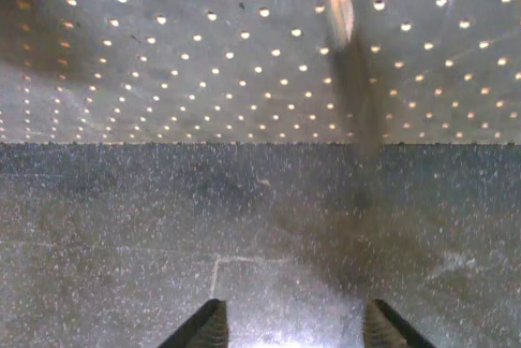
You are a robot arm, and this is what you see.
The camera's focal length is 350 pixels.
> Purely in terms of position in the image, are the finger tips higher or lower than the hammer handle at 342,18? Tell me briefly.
In the image, the finger tips appear lower than the hammer handle at 342,18.
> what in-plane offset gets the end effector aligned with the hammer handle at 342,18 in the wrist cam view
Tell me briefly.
About 0.8 inches right and 2.7 inches up.
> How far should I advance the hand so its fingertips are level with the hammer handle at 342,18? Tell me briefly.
Close to 4.4 inches.
